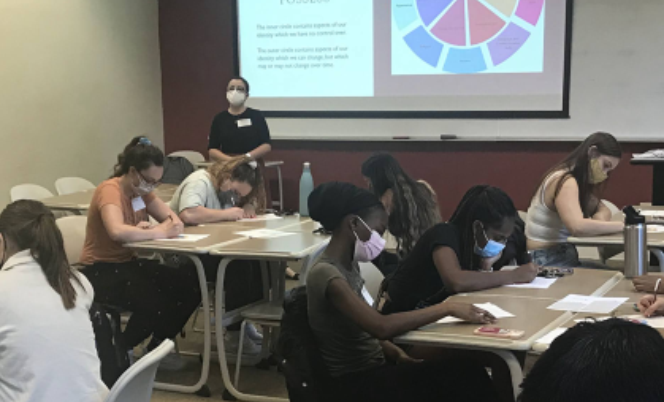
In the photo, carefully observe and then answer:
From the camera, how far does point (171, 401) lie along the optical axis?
4866 millimetres

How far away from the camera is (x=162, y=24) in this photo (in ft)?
30.5

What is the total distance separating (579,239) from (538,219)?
0.26 meters

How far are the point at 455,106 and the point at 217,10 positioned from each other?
2.43 m

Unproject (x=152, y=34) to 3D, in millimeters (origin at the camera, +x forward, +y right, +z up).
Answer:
(9245, -1685, 1567)

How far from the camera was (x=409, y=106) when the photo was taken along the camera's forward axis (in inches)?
329

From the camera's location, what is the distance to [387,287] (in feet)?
12.7

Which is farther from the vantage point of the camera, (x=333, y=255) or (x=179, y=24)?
(x=179, y=24)

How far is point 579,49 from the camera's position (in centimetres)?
768

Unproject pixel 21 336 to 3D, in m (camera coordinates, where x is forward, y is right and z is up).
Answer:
(2.62, -0.84, -0.37)

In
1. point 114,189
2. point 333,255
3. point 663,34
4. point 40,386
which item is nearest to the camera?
point 40,386

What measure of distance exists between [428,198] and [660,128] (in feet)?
10.9

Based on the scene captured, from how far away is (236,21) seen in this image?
8893 mm

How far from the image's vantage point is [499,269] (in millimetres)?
4127

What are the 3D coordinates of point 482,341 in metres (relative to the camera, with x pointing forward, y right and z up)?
(3.08, 0.48, -0.44)

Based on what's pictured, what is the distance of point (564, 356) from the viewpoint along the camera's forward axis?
1.58 metres

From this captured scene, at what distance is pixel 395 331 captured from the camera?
319cm

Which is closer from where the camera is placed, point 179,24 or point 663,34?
point 663,34

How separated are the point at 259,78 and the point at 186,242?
166 inches

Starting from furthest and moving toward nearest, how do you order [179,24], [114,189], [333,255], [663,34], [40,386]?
[179,24] → [663,34] → [114,189] → [333,255] → [40,386]

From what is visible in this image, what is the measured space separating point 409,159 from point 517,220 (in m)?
4.45

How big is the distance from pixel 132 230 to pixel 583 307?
2386mm
